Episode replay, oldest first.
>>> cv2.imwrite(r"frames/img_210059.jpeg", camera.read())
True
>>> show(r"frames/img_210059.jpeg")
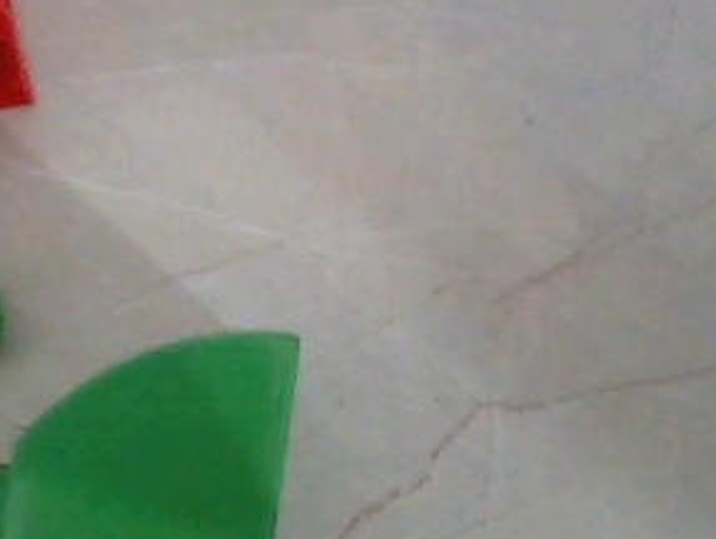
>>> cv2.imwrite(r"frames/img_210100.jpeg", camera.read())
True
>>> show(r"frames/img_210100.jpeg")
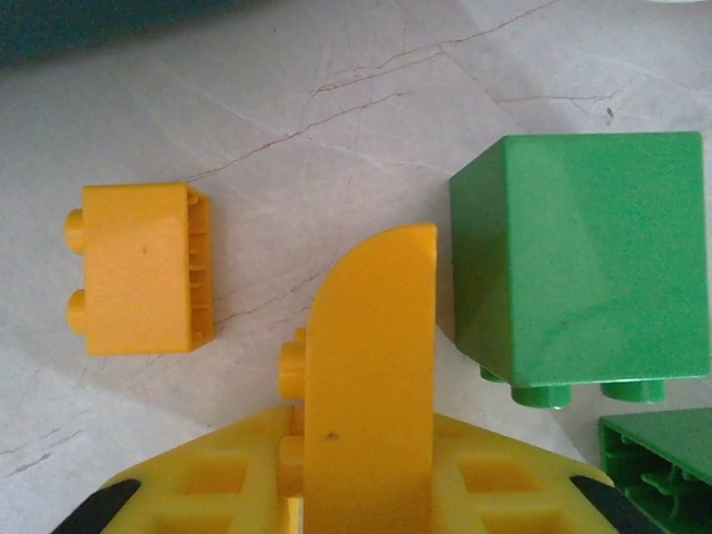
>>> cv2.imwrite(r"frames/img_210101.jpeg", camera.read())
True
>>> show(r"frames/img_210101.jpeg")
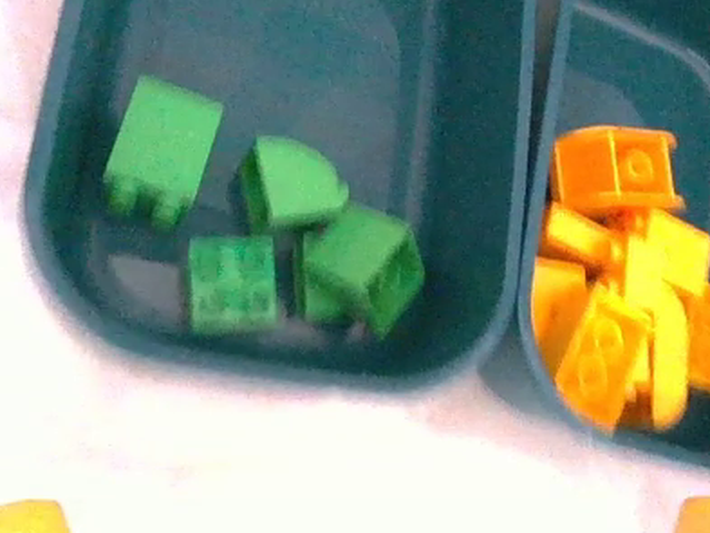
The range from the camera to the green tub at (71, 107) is 227 millimeters.
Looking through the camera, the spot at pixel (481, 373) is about 312 millimeters away.
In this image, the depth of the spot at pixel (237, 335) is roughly 280 millimeters.
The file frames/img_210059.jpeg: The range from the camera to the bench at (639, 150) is 153 millimeters.
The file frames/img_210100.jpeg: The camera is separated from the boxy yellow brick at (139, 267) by 79 millimeters.
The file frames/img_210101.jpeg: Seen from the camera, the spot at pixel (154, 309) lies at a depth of 272 millimeters.
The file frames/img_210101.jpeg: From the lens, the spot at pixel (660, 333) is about 310 millimeters away.
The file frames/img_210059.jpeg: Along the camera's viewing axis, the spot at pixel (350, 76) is 144 millimeters out.
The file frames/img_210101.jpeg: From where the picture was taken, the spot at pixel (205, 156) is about 257 millimeters away.
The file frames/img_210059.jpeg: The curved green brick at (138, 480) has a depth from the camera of 103 millimeters.
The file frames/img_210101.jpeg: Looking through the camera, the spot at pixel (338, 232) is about 271 millimeters away.
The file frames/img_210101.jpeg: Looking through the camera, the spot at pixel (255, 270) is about 268 millimeters away.
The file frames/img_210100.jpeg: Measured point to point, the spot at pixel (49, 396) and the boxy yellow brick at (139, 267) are 41 millimeters apart.
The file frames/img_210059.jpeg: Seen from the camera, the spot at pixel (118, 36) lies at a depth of 137 millimeters.
